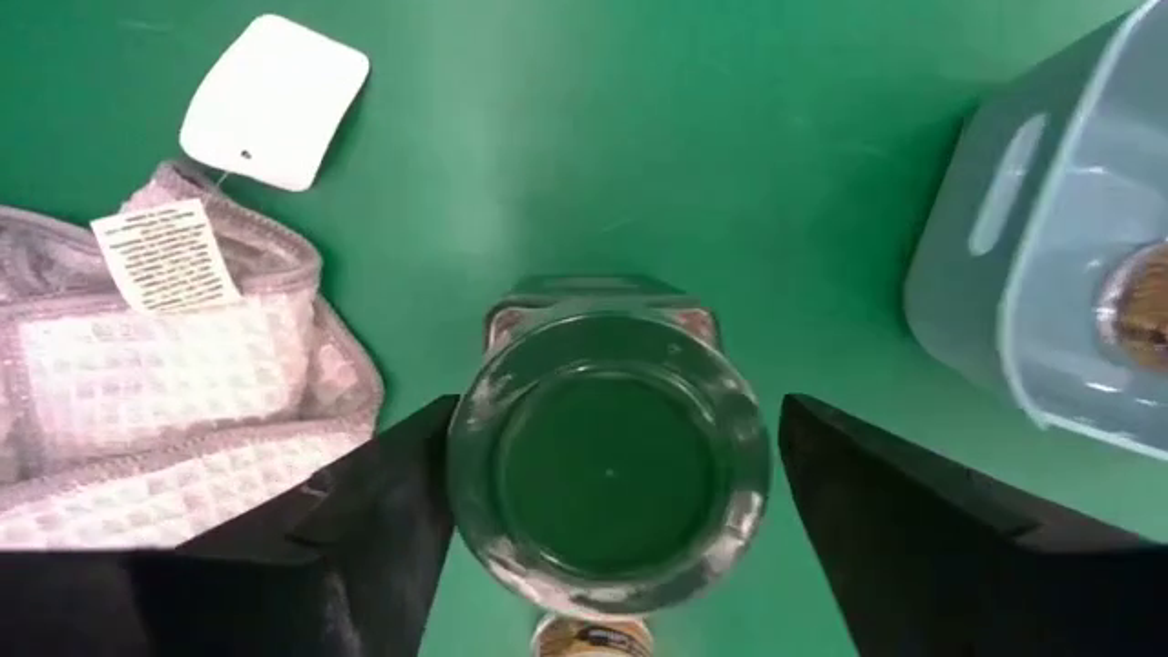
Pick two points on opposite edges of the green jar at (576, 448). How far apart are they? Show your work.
Actual span ≈ 4.4 cm
Opposite edges: (449, 448), (771, 448)
Apparent span = 771 − 449 = 322 px
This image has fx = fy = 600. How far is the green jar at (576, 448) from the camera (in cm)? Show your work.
Distance from the camera = focal length × actual span / apparent span = 600 × 4.4 / 322 = 8.2 cm
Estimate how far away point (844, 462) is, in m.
0.09
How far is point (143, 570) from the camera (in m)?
0.04
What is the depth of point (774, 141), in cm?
18.1
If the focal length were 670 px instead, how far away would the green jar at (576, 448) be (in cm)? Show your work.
Distance from the camera = focal length × actual span / apparent span = 670 × 4.4 / 322 = 9.2 cm
